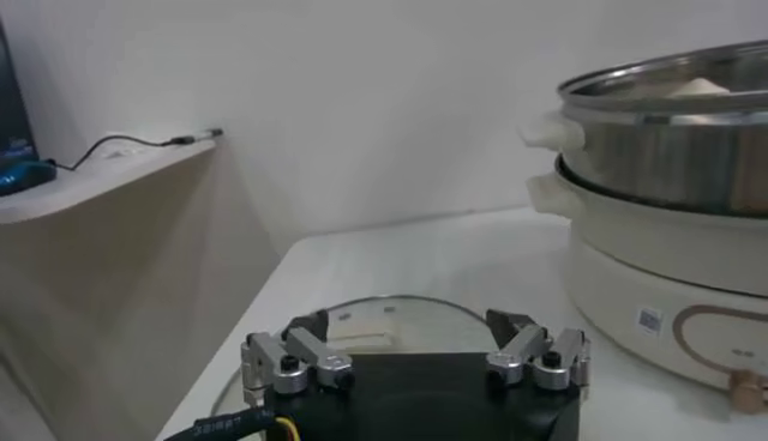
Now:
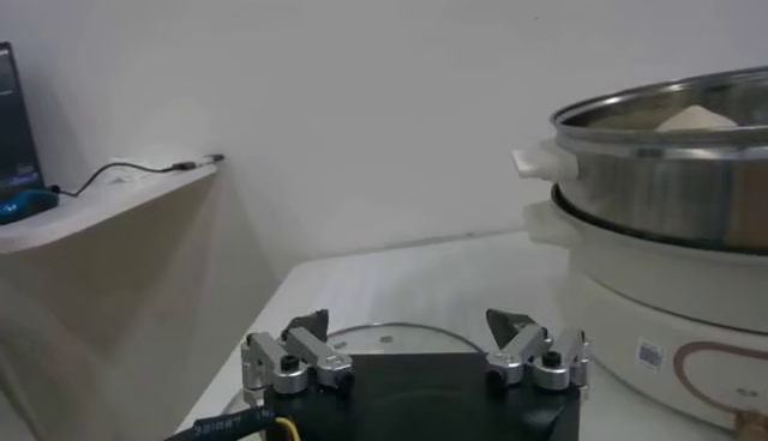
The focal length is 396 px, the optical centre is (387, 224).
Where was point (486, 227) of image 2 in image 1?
[486, 203]
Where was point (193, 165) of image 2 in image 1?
[192, 140]
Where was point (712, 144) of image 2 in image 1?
[718, 110]
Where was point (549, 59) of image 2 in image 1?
[552, 32]
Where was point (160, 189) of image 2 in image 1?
[158, 164]
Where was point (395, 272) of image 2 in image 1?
[396, 247]
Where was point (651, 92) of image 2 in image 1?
[657, 65]
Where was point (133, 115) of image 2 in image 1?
[129, 88]
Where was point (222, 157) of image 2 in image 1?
[221, 132]
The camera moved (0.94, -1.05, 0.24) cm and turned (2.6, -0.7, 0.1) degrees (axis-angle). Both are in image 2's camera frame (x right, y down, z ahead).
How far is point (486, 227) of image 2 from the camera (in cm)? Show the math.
In image 1: (486, 203)
Lens distortion: small
With the camera's turn undone = (486, 203) rotated by (-2.6, 0.7, -0.1) degrees = (491, 221)
Shift in y = 221 - 227 = -6 px, too small to triangulate
Estimated depth: about 68.7 cm
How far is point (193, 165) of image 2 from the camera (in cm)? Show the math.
In image 1: (192, 140)
Lens distortion: small
With the camera's turn undone = (192, 140) rotated by (-2.6, 0.7, -0.1) degrees = (199, 159)
Shift in x = 199 - 193 = 6 px, too small to triangulate
Estimated depth: about 66.7 cm
